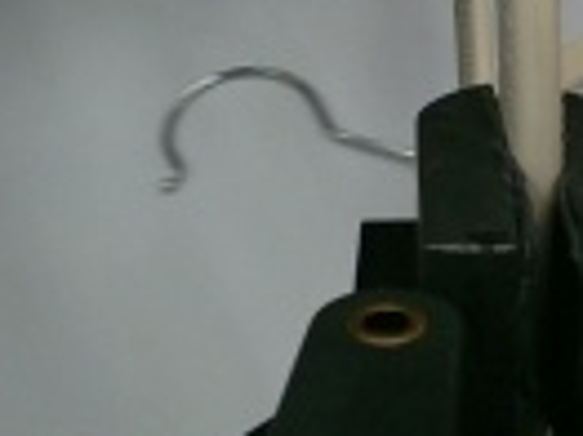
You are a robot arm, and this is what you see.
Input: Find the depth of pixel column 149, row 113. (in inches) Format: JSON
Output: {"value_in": 11.7}
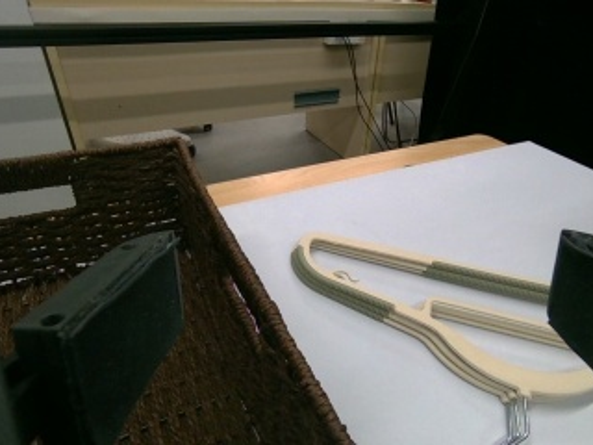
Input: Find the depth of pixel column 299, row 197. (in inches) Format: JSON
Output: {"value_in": 20.3}
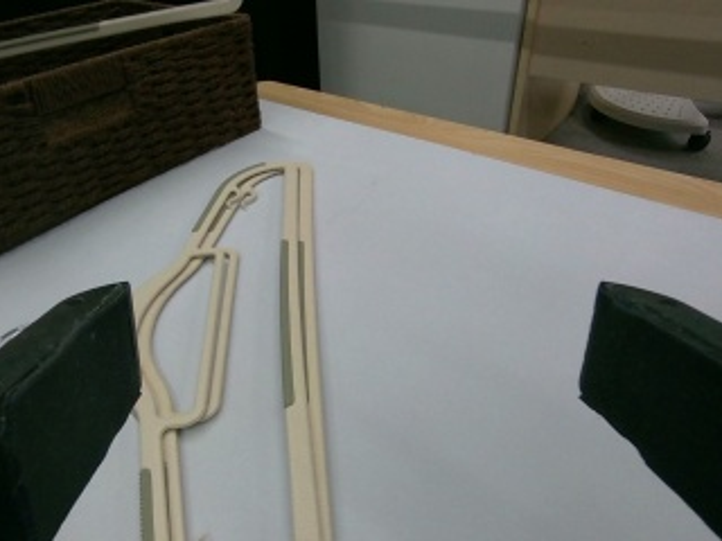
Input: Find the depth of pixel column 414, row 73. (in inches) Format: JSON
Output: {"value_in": 63.3}
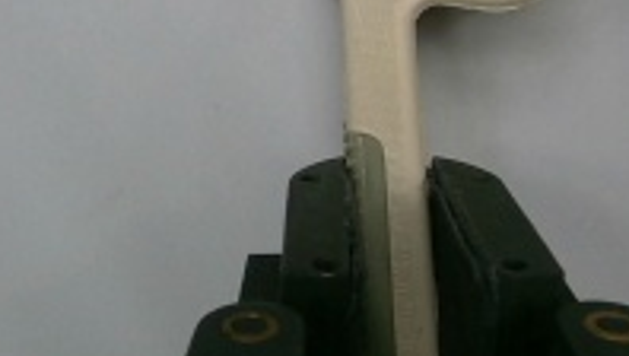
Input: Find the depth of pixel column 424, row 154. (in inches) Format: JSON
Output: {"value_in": 3.7}
